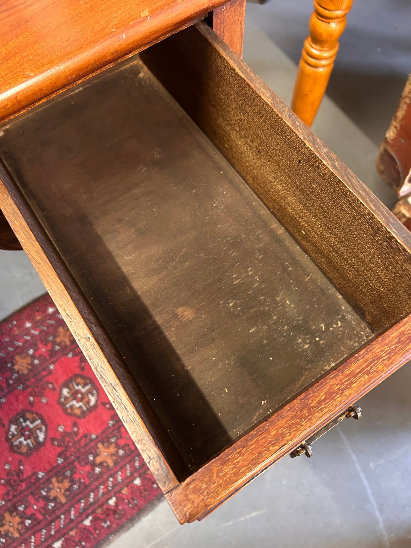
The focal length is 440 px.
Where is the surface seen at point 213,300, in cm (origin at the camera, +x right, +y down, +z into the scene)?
(1, 4, 71)

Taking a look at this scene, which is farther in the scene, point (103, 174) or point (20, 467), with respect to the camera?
point (20, 467)

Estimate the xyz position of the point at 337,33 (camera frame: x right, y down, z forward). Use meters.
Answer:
(0.28, -0.50, 0.92)

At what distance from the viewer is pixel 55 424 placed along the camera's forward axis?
3.38 feet

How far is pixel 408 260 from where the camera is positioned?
521 millimetres

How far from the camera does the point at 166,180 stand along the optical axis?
80cm

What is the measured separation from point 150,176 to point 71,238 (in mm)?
181

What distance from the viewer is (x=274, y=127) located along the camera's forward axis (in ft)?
2.07

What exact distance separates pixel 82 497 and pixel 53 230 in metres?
0.60

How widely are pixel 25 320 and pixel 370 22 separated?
1424mm

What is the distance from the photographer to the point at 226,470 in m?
0.44

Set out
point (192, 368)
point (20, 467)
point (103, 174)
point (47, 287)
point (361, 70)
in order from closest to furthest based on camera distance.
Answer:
1. point (47, 287)
2. point (192, 368)
3. point (103, 174)
4. point (20, 467)
5. point (361, 70)

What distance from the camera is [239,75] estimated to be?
2.10ft

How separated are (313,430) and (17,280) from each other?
934 millimetres

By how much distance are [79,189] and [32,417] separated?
0.58m

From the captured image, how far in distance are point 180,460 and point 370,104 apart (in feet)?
3.84

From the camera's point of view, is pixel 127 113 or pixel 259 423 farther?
pixel 127 113

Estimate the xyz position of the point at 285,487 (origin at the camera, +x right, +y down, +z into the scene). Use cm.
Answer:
(17, 46, 95)

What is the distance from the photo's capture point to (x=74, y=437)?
1.02 meters

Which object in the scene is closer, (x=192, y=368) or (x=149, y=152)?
(x=192, y=368)

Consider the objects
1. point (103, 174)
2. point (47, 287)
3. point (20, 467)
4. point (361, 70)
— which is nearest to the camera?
point (47, 287)

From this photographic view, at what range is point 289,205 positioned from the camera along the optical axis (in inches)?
27.8

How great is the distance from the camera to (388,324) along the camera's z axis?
2.04ft
